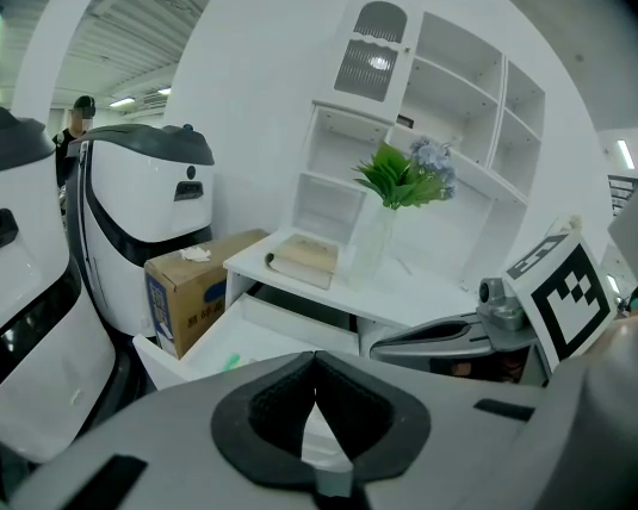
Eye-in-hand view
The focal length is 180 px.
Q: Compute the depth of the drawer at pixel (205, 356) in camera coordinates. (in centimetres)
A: 30.6 cm, roughly.
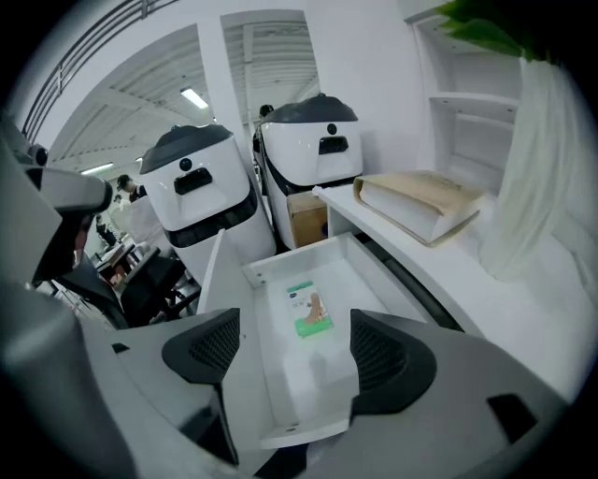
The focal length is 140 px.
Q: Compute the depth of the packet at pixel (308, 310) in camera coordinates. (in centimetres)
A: 28.7 cm, roughly.
